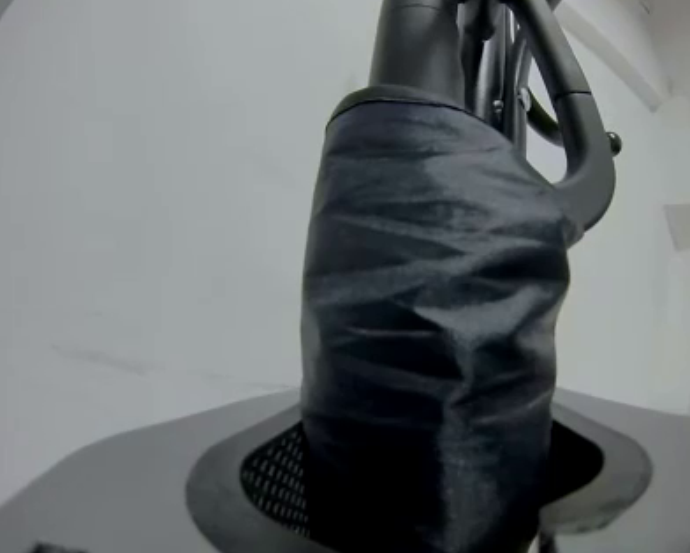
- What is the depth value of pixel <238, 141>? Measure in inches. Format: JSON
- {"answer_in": 15.7}
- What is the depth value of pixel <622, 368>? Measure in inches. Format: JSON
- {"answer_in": 21.0}
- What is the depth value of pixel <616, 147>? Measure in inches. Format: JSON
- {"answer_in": 4.2}
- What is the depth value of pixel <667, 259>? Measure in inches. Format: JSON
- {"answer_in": 22.3}
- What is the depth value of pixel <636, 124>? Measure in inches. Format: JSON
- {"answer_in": 20.7}
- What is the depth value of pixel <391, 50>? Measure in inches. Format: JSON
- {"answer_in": 2.9}
